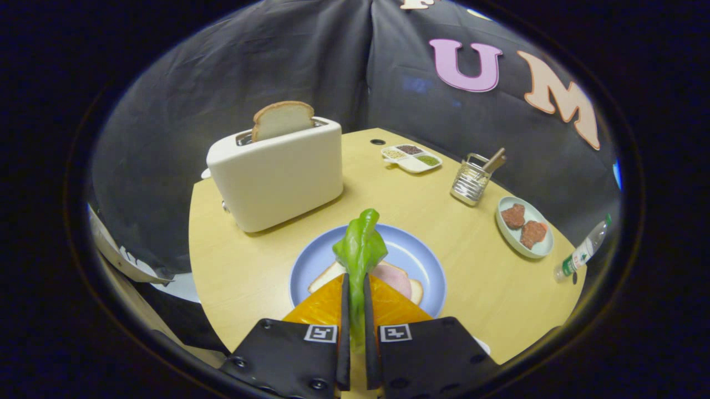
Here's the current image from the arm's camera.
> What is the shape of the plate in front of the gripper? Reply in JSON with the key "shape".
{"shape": "round"}
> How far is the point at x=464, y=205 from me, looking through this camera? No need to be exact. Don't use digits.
Three hundred seventy-five millimetres
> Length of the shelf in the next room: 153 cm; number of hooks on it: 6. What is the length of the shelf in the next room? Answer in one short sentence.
The shelf in the next room is 153 cm long.
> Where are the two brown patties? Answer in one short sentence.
The two brown patties are in a pale dish on the right side of the table.
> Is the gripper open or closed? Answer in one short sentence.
The gripper is mostly closed, pinching something green between its fingers.
